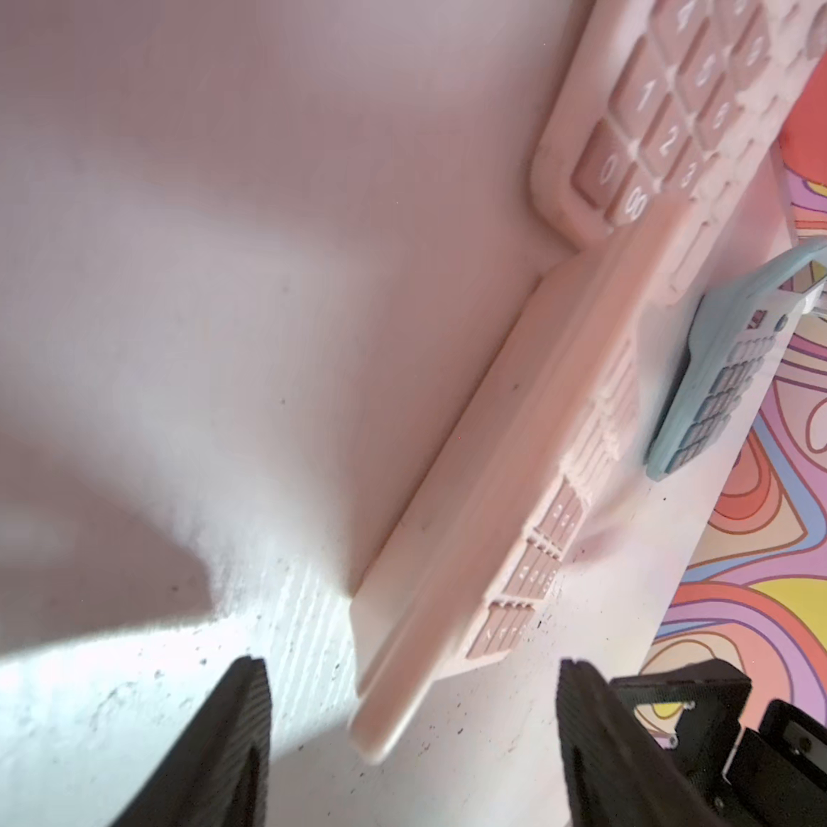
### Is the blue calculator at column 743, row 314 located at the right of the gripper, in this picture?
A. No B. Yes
B

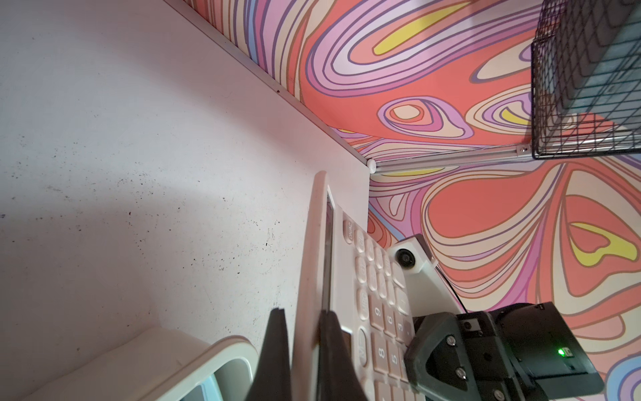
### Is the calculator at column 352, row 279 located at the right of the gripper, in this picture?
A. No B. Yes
B

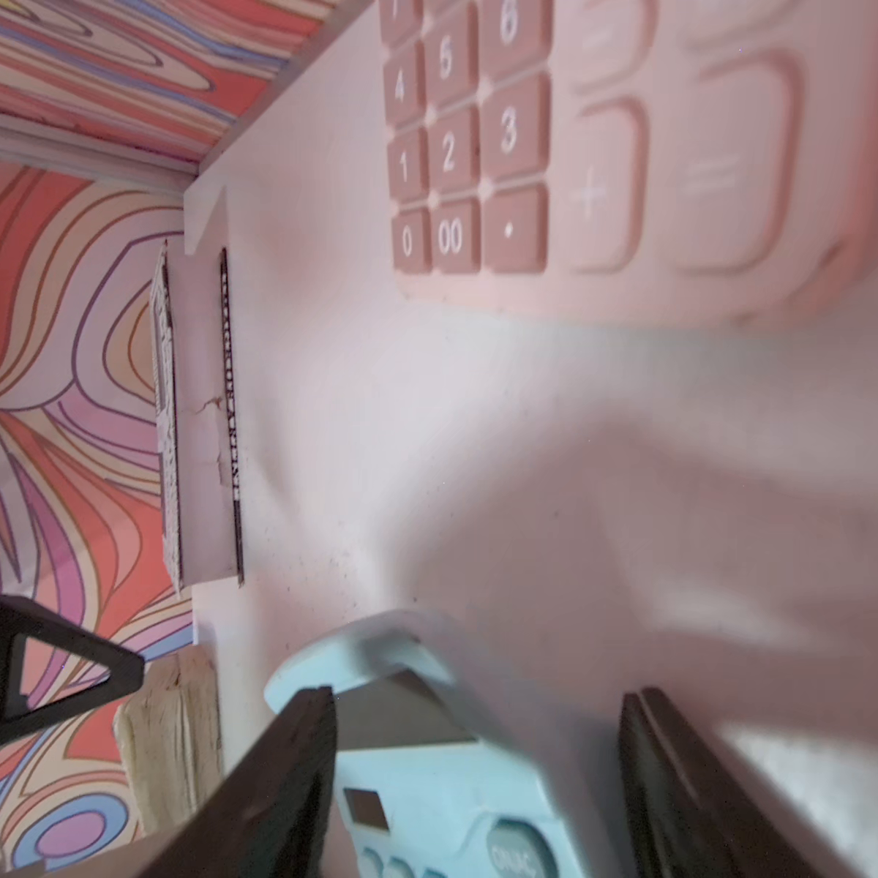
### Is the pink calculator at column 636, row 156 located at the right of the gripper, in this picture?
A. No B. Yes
B

